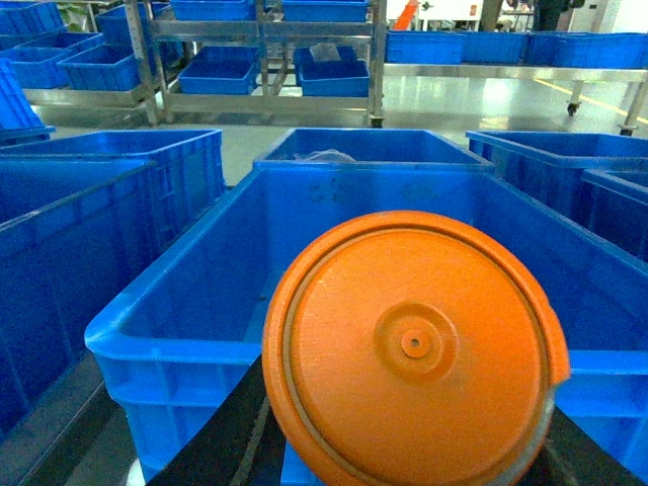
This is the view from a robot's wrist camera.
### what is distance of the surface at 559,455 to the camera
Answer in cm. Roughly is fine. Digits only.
6

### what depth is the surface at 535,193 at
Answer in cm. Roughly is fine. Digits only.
67

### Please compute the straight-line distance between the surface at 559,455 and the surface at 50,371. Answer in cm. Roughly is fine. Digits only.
43

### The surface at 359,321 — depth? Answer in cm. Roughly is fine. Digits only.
6

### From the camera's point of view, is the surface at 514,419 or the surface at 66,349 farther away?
surface at 66,349

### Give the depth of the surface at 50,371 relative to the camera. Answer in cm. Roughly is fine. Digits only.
37

